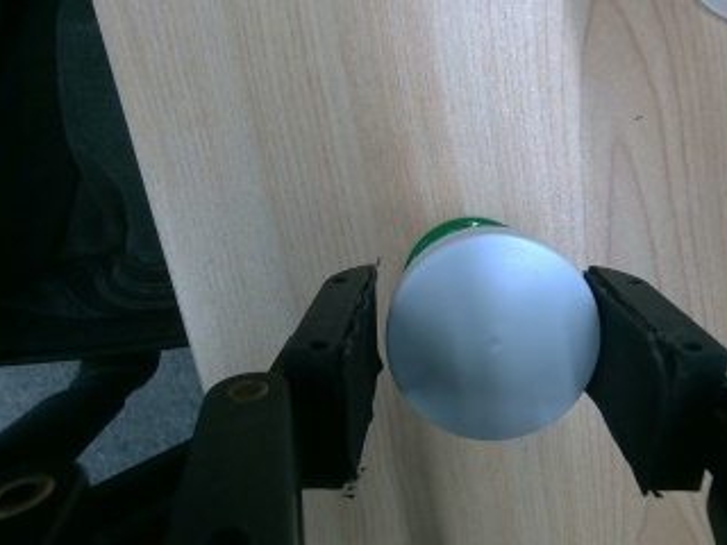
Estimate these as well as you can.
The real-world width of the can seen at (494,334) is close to 3.8 centimeters.
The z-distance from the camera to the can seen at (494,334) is 8.5 centimeters.
